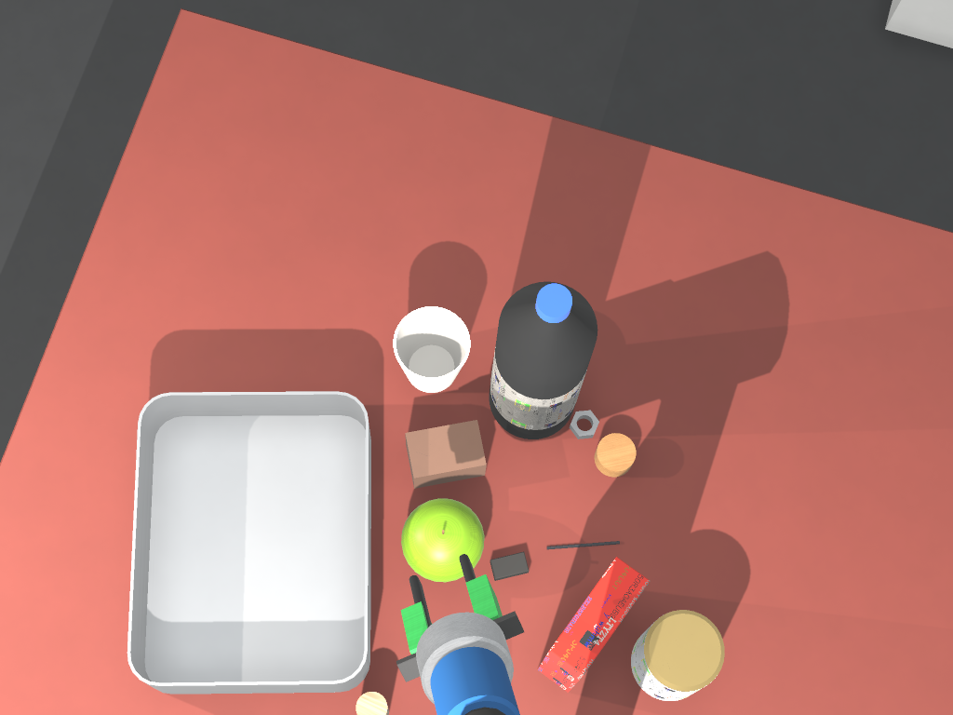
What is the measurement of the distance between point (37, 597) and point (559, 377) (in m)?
0.567

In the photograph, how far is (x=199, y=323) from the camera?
1.695 meters

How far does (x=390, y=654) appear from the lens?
1.605 metres

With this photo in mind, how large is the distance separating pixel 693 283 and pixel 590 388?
15.9cm

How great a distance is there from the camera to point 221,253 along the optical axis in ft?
5.635

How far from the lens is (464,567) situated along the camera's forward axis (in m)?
1.389

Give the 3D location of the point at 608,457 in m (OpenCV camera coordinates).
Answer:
(0.131, 0.099, 1.640)

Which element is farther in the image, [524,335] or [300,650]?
[300,650]

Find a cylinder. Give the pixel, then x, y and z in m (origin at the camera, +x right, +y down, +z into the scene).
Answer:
(615, 454), at (0.138, 0.097, 1.641)

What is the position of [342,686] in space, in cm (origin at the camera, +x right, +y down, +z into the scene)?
(-12.6, 30.8, 154.7)

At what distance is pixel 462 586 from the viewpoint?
162.6cm

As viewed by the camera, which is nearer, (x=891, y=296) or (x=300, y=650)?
(x=300, y=650)

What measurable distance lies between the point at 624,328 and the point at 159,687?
1.923 ft

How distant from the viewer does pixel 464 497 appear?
165.1 centimetres

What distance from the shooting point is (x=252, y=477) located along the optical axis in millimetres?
1648

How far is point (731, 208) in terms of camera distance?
1.748 m

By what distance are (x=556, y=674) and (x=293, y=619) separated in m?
0.263

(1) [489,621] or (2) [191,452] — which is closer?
(1) [489,621]

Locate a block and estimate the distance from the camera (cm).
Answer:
(509,566), 161.9 cm
